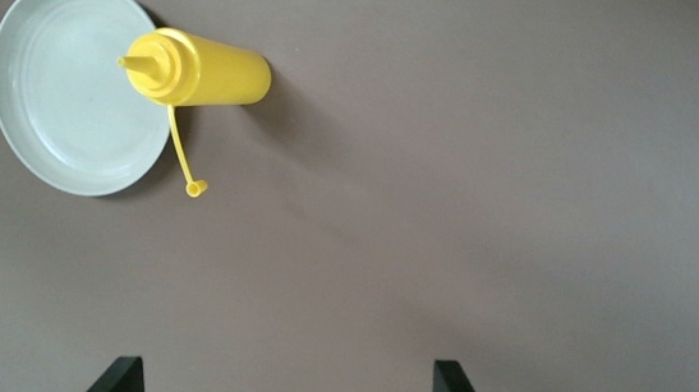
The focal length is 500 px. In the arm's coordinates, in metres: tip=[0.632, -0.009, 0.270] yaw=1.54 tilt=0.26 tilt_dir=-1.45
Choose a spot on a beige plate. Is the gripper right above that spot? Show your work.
Beige plate: at (53, 114)
Spot straight below the gripper: (388, 213)
Gap right in the image ≈ -0.325 m
Gap up in the image ≈ 0.089 m
Image right, in the arm's axes = (cos(yaw), sin(yaw)) = (cos(1.54), sin(1.54)) = (0.031, 1.000)
Image up, in the arm's axes = (-sin(yaw), cos(yaw)) = (-1.000, 0.031)
Move = gap right × image right + gap up × image up = -0.325 × (0.031, 1.000) + 0.089 × (-1.000, 0.031) = (-0.099, -0.322) m
Goal = tip + move = (0.632, -0.009) + (-0.099, -0.322) = (0.533, -0.331) m
Distance to move = √((-0.099)² + (-0.322)²) = 0.337 m
Lined up (within 0.02 m)? 0.337 ≥ 0.02, so no
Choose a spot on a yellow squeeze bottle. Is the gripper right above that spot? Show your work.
Yellow squeeze bottle: at (202, 69)
Spot straight below the gripper: (388, 213)
Gap right in the image ≈ -0.091 m
Gap up in the image ≈ 0.111 m
Image right, in the arm's axes = (cos(yaw), sin(yaw)) = (cos(1.54), sin(1.54)) = (0.031, 1.000)
Image up, in the arm's axes = (-sin(yaw), cos(yaw)) = (-1.000, 0.031)
Move = gap right × image right + gap up × image up = -0.091 × (0.031, 1.000) + 0.111 × (-1.000, 0.031) = (-0.114, -0.088) m
Goal = tip + move = (0.632, -0.009) + (-0.114, -0.088) = (0.518, -0.097) m
Distance to move = √((-0.114)² + (-0.088)²) = 0.144 m
Lined up (within 0.02 m)? 0.144 ≥ 0.02, so no
